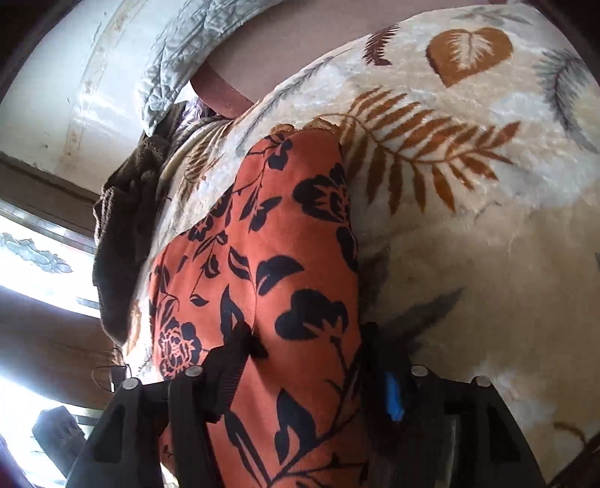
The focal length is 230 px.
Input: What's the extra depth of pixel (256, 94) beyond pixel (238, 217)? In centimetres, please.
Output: 22.5 cm
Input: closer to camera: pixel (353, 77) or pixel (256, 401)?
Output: pixel (256, 401)
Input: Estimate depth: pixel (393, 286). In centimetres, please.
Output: 11.8 cm
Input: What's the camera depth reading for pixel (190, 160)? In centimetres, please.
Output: 39.4 cm
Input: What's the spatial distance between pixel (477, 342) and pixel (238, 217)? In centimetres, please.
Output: 15.4 cm
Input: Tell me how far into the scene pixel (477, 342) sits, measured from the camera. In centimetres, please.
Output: 8.2 cm
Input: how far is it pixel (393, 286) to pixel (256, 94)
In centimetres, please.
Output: 45.6 cm
